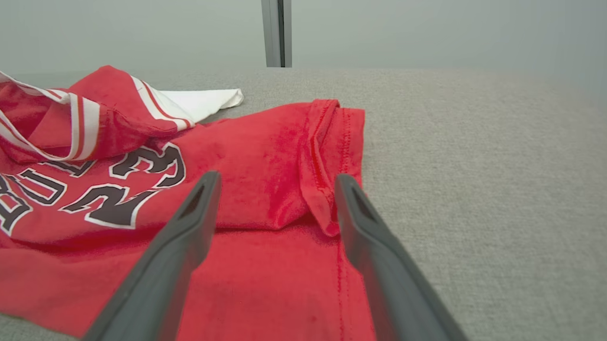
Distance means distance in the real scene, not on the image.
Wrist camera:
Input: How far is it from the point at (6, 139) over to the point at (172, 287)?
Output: About 265 mm
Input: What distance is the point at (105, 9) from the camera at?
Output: About 653 mm
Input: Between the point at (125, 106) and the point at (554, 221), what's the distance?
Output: About 319 mm
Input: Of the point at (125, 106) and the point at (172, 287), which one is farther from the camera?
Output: The point at (125, 106)
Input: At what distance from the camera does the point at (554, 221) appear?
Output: About 193 mm
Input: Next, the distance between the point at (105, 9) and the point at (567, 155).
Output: About 898 mm
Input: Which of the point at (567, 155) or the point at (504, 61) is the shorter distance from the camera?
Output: The point at (567, 155)
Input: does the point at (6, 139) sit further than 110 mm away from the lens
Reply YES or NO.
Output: YES
